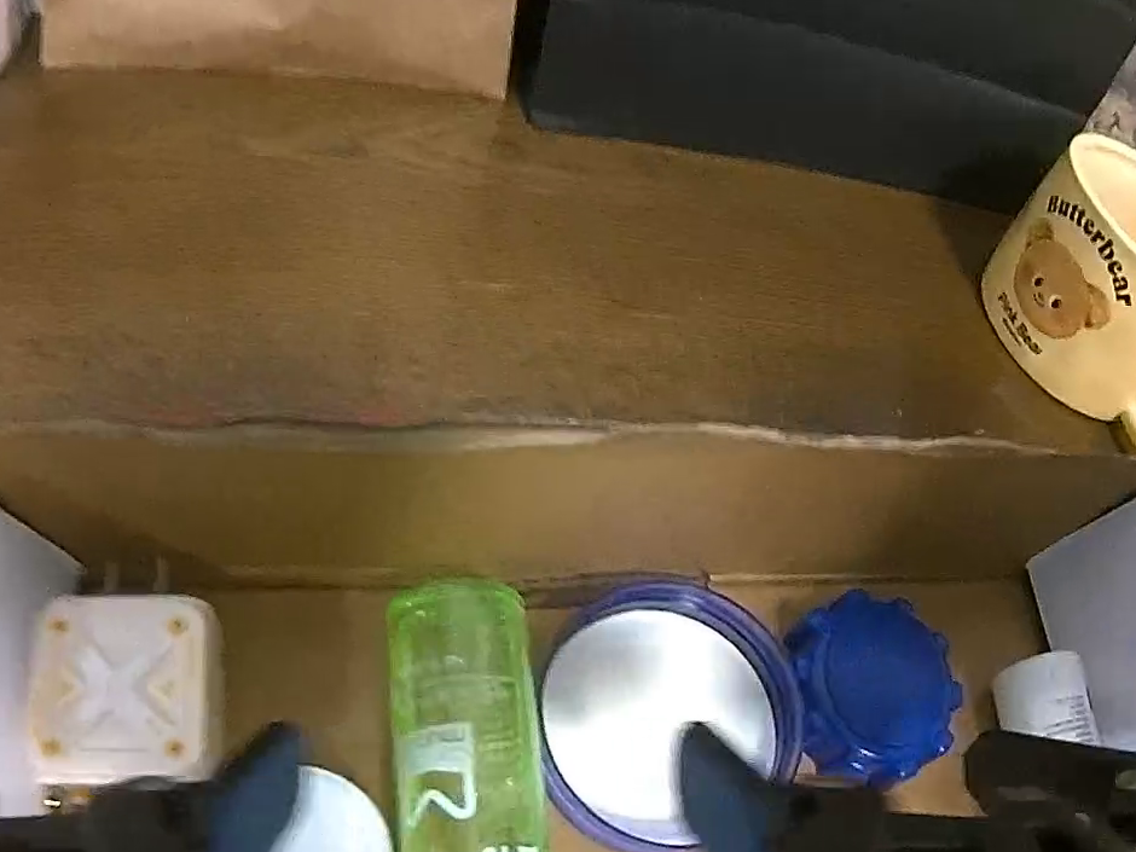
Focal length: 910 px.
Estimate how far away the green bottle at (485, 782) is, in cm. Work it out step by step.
Actual span ≈ 3.1 cm
Opposite edges: (393, 789), (539, 778)
Span in the image = sqrt((539 - 393)^2 + (789 - 778)^2) = 146 px
Depth = focal length * actual span / span in the image = 910 * 3.1 / 146 = 19.3 cm
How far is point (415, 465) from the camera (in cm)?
18.8
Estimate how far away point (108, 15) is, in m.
0.315
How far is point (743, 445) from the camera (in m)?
0.189
